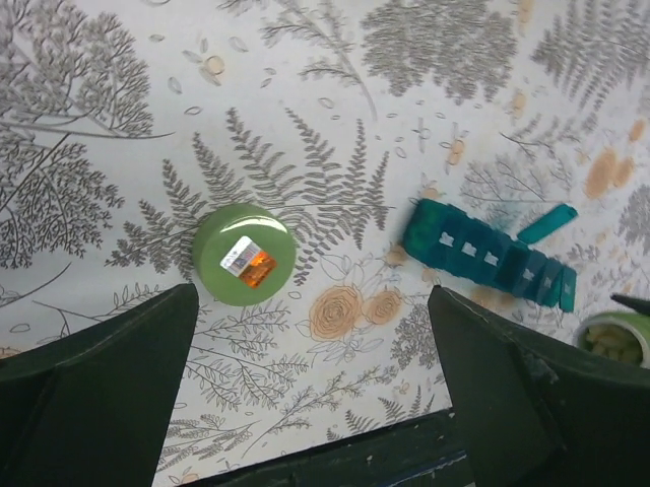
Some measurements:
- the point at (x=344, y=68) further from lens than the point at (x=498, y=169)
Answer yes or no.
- no
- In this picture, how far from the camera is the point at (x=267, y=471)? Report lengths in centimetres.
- 28.3 centimetres
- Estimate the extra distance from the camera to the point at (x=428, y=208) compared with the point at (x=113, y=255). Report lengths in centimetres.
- 7.2 centimetres
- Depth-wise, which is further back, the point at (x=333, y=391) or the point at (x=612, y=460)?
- the point at (x=333, y=391)
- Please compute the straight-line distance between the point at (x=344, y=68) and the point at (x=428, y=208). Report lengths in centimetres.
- 9.9 centimetres
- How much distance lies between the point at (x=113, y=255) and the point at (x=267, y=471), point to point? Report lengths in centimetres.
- 19.8 centimetres
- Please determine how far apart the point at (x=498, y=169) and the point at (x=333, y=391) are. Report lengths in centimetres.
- 19.9 centimetres
